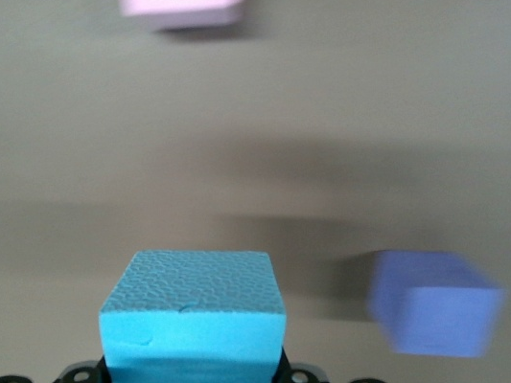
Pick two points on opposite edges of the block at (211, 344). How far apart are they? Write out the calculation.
Physical size ≈ 5.6 cm
Opposite edges: (103, 344), (282, 344)
Size in the image = 282 - 103 = 179 px
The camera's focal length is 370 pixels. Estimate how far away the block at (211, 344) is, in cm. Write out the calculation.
Depth = focal length * physical size / size in the image = 370 * 5.6 / 179 = 11.6 cm
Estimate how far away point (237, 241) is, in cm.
31.9
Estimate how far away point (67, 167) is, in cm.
30.6
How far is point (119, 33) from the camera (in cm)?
27.1
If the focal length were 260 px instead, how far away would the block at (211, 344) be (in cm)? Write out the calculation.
Depth = focal length * physical size / size in the image = 260 * 5.6 / 179 = 8.1 cm
